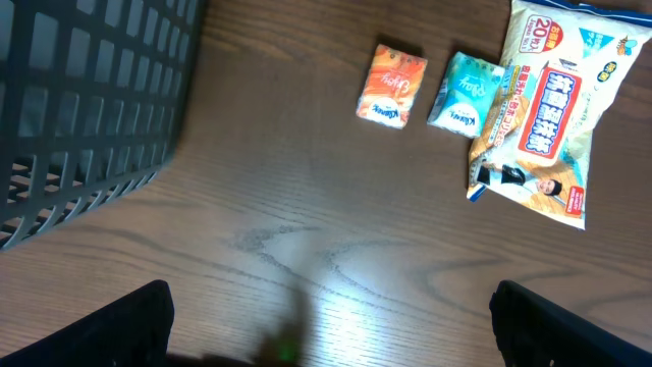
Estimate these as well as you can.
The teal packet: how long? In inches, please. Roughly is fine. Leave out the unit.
3
